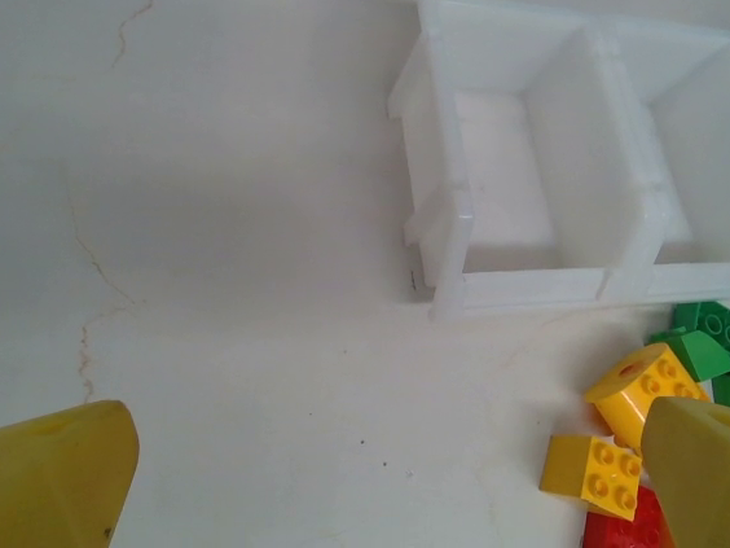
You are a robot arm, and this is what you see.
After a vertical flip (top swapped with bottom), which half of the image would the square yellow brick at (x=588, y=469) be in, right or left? right
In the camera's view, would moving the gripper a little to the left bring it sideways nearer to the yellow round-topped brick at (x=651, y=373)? no
